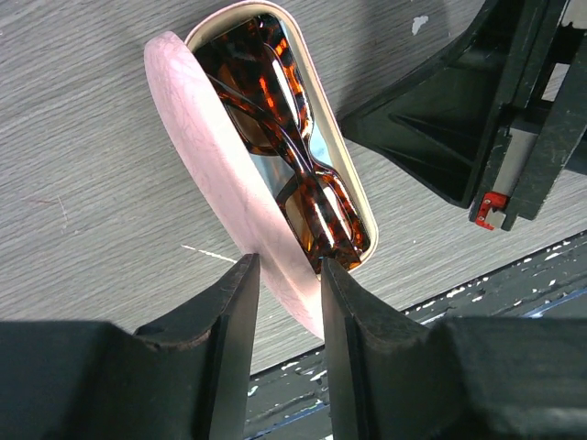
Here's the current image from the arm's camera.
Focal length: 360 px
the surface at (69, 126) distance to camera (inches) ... 7.1
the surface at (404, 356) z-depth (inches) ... 1.8
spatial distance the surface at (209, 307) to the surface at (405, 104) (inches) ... 4.8
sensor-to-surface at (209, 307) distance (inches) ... 3.5
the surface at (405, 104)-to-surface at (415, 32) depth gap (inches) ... 1.3
